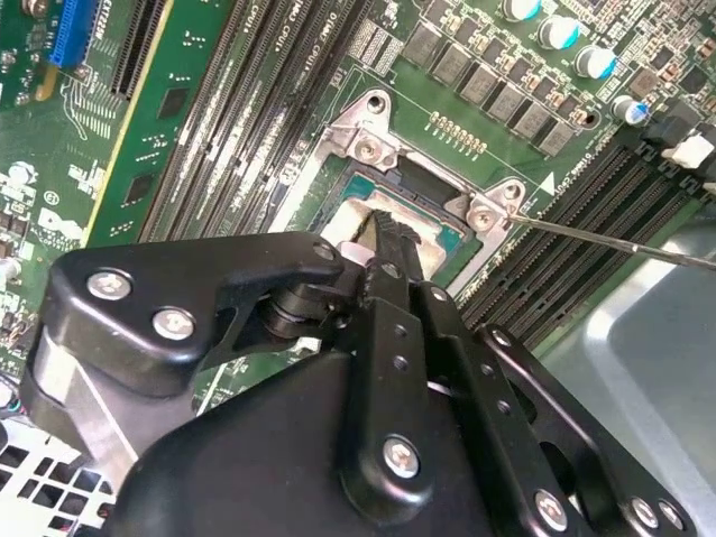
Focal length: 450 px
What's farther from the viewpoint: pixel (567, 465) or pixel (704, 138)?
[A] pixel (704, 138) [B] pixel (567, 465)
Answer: A
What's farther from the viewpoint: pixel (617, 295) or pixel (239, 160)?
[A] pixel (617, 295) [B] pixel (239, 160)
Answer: A
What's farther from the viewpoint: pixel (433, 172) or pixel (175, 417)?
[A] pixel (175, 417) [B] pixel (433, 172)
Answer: B
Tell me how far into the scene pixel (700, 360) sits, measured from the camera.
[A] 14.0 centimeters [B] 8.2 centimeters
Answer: A
